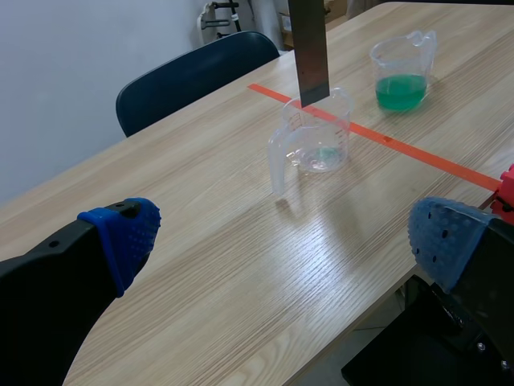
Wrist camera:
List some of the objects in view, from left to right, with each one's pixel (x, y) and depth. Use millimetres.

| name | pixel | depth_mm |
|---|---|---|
| dark blue chair | [169, 88] | 736 |
| metal ruler | [307, 17] | 303 |
| clear plastic measuring cup | [314, 137] | 399 |
| clear plastic measuring cup | [402, 65] | 455 |
| orange tape strip | [491, 184] | 358 |

